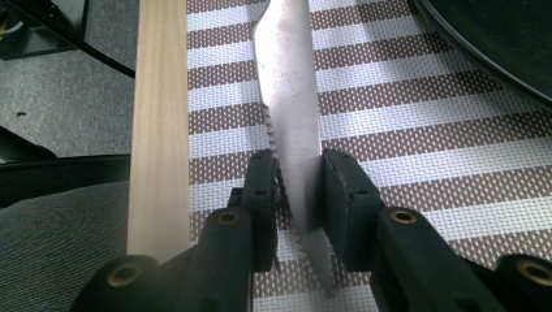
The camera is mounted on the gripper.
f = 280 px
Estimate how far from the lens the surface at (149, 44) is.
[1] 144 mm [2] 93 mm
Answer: [1] 144 mm
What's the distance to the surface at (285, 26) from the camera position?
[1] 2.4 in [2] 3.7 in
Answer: [2] 3.7 in
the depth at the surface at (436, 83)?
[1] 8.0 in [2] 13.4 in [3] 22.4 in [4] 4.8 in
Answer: [4] 4.8 in
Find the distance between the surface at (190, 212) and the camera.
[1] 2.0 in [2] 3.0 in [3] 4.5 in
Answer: [3] 4.5 in
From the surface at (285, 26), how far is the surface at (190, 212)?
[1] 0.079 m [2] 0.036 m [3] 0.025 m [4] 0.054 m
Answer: [1] 0.079 m
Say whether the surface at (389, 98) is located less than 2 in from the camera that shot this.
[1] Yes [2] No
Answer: [2] No
